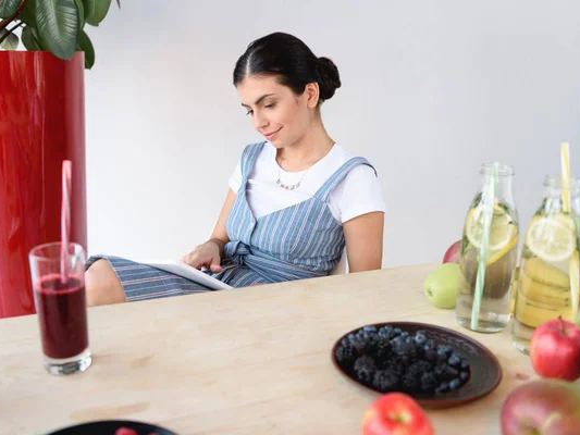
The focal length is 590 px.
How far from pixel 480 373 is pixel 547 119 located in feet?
8.39

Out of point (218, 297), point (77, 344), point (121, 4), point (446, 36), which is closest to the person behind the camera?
point (77, 344)

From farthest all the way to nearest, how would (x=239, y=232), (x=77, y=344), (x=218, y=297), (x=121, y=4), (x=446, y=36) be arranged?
1. (x=446, y=36)
2. (x=121, y=4)
3. (x=239, y=232)
4. (x=218, y=297)
5. (x=77, y=344)

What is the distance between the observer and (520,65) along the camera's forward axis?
9.55ft

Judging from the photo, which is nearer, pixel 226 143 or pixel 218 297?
pixel 218 297

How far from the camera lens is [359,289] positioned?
118cm

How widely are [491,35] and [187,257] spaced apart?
1.98 meters

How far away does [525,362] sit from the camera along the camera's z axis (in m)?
0.91

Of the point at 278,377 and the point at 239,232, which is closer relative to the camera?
the point at 278,377

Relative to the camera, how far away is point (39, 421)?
0.73 m

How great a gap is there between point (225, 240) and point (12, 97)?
0.72 meters

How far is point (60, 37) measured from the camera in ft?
5.05

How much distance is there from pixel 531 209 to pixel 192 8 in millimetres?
2015

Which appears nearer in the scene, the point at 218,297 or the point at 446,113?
the point at 218,297

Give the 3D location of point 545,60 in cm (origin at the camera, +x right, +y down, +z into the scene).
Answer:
(127, -78, 295)

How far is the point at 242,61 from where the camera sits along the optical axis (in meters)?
1.67

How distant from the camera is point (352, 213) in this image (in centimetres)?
159

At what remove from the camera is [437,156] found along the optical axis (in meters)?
2.87

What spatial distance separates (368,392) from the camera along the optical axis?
80cm

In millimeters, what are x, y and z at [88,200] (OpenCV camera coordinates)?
(-809, -68, 2372)

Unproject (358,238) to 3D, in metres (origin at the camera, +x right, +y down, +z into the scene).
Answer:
(0.19, 0.06, 1.60)

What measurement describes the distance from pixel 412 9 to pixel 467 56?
14.6 inches

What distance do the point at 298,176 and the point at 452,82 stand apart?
1399 millimetres
